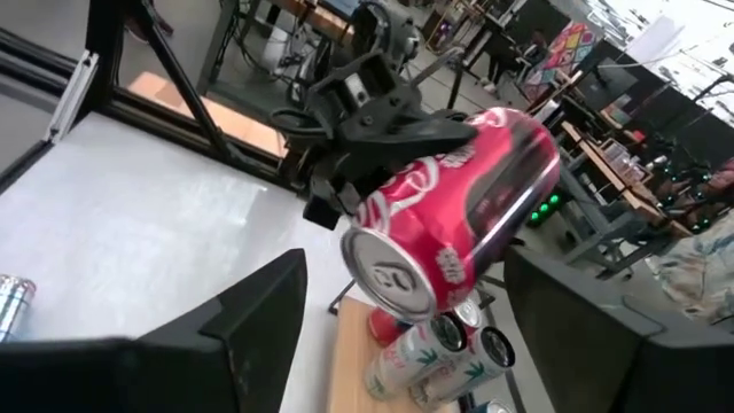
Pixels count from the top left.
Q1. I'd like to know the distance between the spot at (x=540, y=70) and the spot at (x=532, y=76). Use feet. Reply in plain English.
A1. About 0.3 feet.

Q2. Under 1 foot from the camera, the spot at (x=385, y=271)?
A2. Yes.

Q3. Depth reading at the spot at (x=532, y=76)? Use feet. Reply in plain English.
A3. About 14.6 feet.

